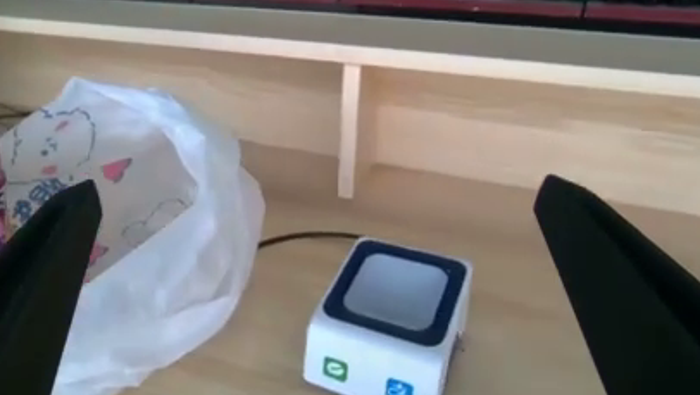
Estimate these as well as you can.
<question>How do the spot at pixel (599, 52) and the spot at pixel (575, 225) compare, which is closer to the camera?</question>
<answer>the spot at pixel (575, 225)</answer>
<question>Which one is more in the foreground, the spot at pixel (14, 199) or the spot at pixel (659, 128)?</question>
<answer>the spot at pixel (14, 199)</answer>
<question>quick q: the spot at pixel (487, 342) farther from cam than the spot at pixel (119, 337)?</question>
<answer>yes</answer>
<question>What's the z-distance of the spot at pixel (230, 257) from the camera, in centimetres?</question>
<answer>roughly 34.7 cm</answer>
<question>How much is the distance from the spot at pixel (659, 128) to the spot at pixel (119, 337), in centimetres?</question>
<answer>roughly 53.5 cm</answer>
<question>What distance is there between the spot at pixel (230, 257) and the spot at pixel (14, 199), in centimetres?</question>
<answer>roughly 25.7 cm</answer>
